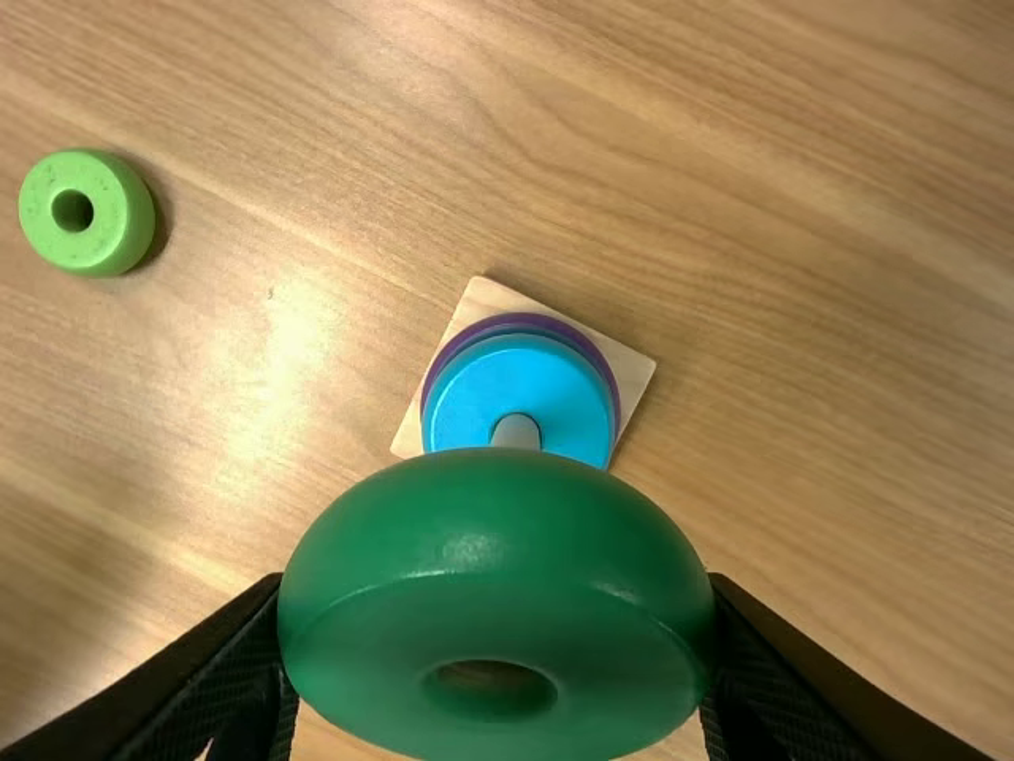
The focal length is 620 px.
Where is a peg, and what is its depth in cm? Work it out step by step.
Position in the image: (515, 430)
Opposite edges: (494, 428), (538, 433)
Apparent span = √((538 − 494)² + (433 − 428)²) = 44 px
Physical span ≈ 1.3 cm
Depth = focal length × physical span ÷ apparent span = 620 × 1.3 ÷ 44 = 18.3 cm
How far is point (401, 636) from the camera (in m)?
0.077
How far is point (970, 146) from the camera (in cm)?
25.1
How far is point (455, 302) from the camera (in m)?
0.269
